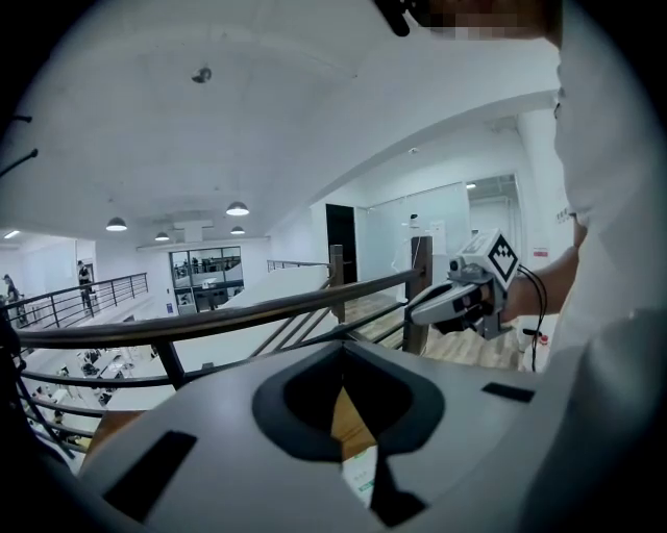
Work out how far the point at (x=265, y=132) is from the camera's viewpoint. Measure in feet. Just the number. 7.5
From where this photo was taken, how far away is the point at (x=239, y=264) (feet)? Just the number. 20.5
Depth estimate for the point at (x=283, y=310), please. Measure in feet. Just the number. 1.9
Report the depth value at the point at (x=269, y=312). Measure in feet. Just the number. 1.8
Nearer to camera: the point at (x=235, y=288), or the point at (x=362, y=331)? point at (x=362, y=331)
What depth does the camera see the point at (x=446, y=255) at (feet)? Just the number. 8.9
Between the point at (x=362, y=331) and the point at (x=446, y=255), what's the distance (feet)? Just the number. 7.1
